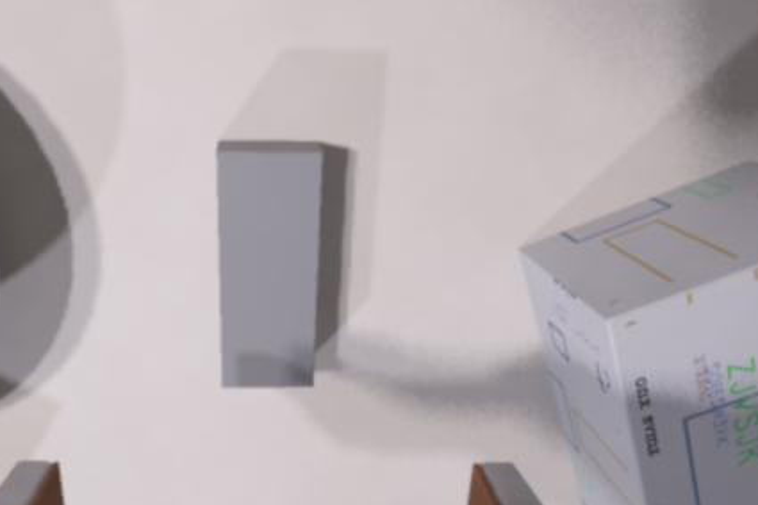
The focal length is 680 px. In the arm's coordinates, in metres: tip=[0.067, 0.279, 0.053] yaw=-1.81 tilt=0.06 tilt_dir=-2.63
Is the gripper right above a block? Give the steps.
Block: pixel (268, 261)
Going straight down, the gripper lands at: (257, 309)
Offset right in the image ≈ 0.004 m
Offset up in the image ≈ 0.020 m
Image right, in the arm's axes = (cos(yaw), sin(yaw)) = (cos(-1.81), sin(-1.81)) = (-0.237, -0.972)
Image up, in the arm's axes = (-sin(yaw), cos(yaw)) = (0.972, -0.237)
Move = offset right · image right + offset up · image up = 0.004 · (-0.237, -0.972) + 0.020 · (0.972, -0.237) = (0.018, -0.009) m
New position = tip + move = (0.067, 0.279) + (0.018, -0.009) = (0.085, 0.270) m
Length of the move = √(0.018² + (-0.009)²) = 0.02012 m
Lined up (within 0.02 m)? 0.02012 ≥ 0.02, so no
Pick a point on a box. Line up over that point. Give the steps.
Box: pixel (741, 405)
Going straight down, the gripper lands at: (257, 309)
Offset right in the image ≈ 0.164 m
Offset up in the image ≈ -0.017 m
Image right, in the arm's axes = (cos(yaw), sin(yaw)) = (cos(-1.81), sin(-1.81)) = (-0.237, -0.972)
Image up, in the arm's axes = (-sin(yaw), cos(yaw)) = (0.972, -0.237)
Move = offset right · image right + offset up · image up = 0.164 · (-0.237, -0.972) + (-0.017) · (0.972, -0.237) = (-0.055, -0.155) m
New position = tip + move = (0.067, 0.279) + (-0.055, -0.155) = (0.012, 0.124) m
Length of the move = √((-0.055)² + (-0.155)²) = 0.164 m
Lined up before the move (within 0.02 m)? 0.164 ≥ 0.02, so no
